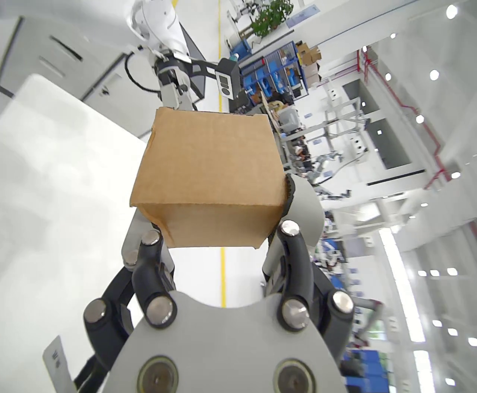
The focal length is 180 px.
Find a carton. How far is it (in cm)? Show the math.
Pixel: (209, 174)
Edge pixels: (137, 175), (285, 187)
Apparent span = sqrt((285 - 137)^2 + (187 - 175)^2) = 148 px
Physical span ≈ 7.9 cm
Distance = focal length * physical span / apparent span = 180 * 7.9 / 148 = 9.6 cm
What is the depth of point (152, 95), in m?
0.913
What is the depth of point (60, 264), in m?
0.454
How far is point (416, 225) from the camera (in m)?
4.594
